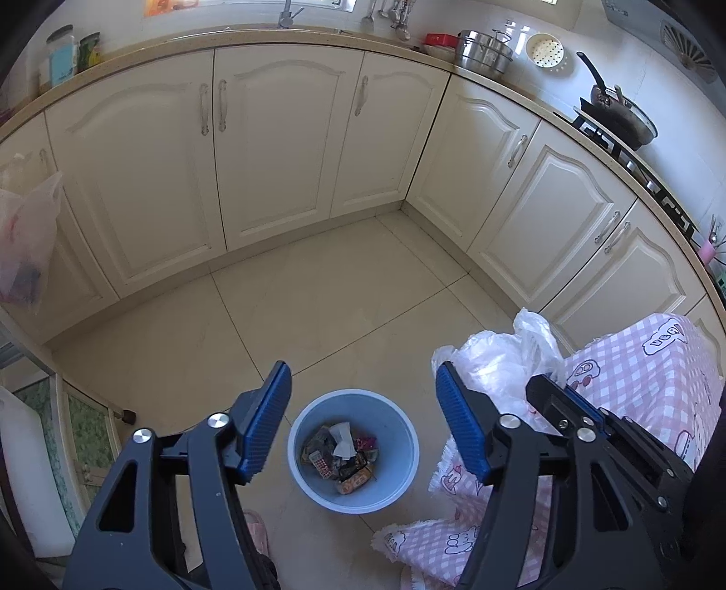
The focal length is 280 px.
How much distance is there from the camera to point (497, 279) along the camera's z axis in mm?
1074

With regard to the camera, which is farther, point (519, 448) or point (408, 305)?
point (408, 305)

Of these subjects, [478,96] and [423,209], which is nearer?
[478,96]

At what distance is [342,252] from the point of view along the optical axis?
1.107 m

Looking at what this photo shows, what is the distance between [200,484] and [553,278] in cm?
110.3

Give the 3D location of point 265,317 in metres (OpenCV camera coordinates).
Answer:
(-0.313, 0.071, 0.862)

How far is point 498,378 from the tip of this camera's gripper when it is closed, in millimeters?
82

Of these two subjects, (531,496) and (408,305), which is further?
(408,305)

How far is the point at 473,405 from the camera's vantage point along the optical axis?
85mm

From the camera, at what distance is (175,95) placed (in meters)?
0.395

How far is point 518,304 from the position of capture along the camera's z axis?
1031 millimetres

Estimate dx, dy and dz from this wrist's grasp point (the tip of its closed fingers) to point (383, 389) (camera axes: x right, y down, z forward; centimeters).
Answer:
(6.3, 24.7, 67.8)

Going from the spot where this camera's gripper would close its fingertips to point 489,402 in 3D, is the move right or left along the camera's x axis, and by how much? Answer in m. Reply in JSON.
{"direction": "right", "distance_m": 0.044}

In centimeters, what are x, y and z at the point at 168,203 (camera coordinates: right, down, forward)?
(-53.0, -25.3, 60.1)

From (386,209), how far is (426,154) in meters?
0.330

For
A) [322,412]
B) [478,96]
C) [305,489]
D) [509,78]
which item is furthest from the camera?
[509,78]

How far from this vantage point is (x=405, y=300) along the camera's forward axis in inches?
40.58

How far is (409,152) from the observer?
1.056 metres

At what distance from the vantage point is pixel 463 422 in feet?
0.272

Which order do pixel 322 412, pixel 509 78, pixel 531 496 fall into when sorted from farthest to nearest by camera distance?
pixel 509 78
pixel 322 412
pixel 531 496

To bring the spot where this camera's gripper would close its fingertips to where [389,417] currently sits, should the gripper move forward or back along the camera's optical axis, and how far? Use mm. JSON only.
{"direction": "forward", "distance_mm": 401}

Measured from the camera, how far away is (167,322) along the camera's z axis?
759mm

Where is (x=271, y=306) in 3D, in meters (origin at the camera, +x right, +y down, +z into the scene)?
(-0.302, 0.034, 0.891)

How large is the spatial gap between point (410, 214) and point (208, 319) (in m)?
1.019

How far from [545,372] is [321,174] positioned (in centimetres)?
92.2

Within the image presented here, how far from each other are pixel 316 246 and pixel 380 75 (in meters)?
0.687

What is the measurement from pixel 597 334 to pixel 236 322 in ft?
4.165
